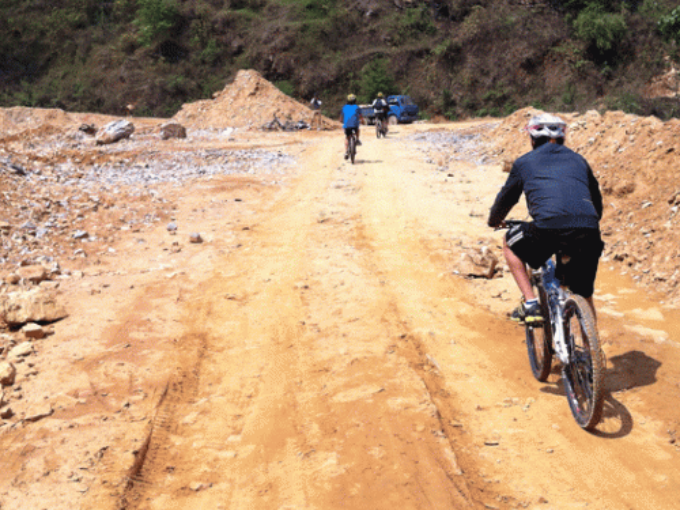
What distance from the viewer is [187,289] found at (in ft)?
25.8

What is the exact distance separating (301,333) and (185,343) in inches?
37.7

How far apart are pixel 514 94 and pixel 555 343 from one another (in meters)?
40.7

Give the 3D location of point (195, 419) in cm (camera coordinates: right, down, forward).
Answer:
(-95, 109, 507)

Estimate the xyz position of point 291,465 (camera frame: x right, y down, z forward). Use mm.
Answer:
(-273, 1206, 4333)

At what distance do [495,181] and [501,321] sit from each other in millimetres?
7424

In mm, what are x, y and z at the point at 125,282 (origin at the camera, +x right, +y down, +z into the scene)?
(-2240, 287, 8129)

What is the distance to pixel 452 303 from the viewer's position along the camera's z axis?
7058 mm

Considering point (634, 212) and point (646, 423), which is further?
point (634, 212)

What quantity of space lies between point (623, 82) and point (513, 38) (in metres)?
7.36

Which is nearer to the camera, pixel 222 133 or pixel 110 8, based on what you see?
pixel 222 133

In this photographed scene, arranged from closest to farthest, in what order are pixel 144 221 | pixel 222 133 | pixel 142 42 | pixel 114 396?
pixel 114 396, pixel 144 221, pixel 222 133, pixel 142 42

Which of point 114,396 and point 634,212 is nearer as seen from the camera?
point 114,396

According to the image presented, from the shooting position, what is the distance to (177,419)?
5086 millimetres

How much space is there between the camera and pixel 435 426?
462 centimetres

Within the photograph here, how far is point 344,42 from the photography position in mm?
49904

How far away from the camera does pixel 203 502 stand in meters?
4.07

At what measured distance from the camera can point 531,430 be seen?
457cm

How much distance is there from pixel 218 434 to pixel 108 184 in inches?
400

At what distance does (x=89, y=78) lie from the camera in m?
52.4

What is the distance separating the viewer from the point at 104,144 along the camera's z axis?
930 inches

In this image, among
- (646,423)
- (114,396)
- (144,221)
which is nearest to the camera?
(646,423)

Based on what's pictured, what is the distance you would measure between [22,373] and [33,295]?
1165mm
